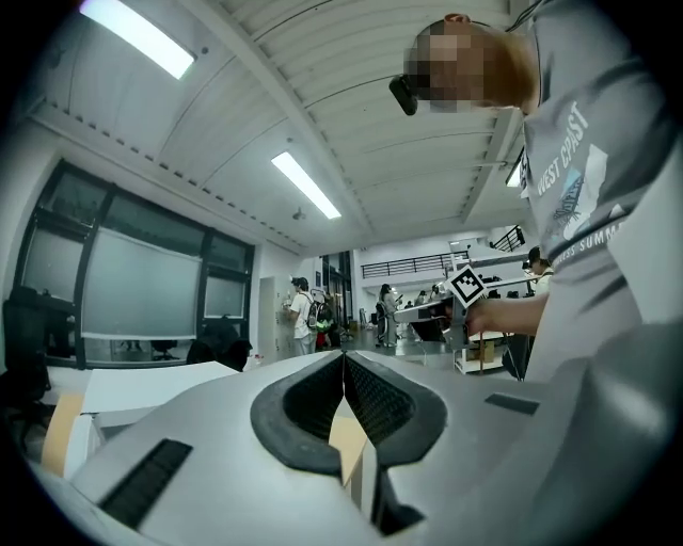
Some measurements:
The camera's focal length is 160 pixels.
### Distance of the spot at pixel column 346, row 280 from the lens in feet?
roughly 18.8 feet

### So which is further, the spot at pixel column 226, row 282 or the spot at pixel column 208, row 196?
the spot at pixel column 226, row 282

### please estimate depth for the spot at pixel column 351, row 286
Use feet.
roughly 19.0 feet

### Looking at this photo, is the spot at pixel column 394, row 158 or the spot at pixel column 461, row 209 farther from where the picture was taken?
the spot at pixel column 461, row 209

### How far back from the lens is the spot at pixel column 211, row 275 in feet?
roughly 7.7 feet

### Can you estimate how far the spot at pixel column 211, row 275 is from the spot at pixel column 394, row 158 in feet?
roughly 10.9 feet

### Not the pixel distance, the real one: how far is the spot at pixel column 351, row 286 from the spot at pixel column 208, row 196 in feet?
roughly 15.8 feet

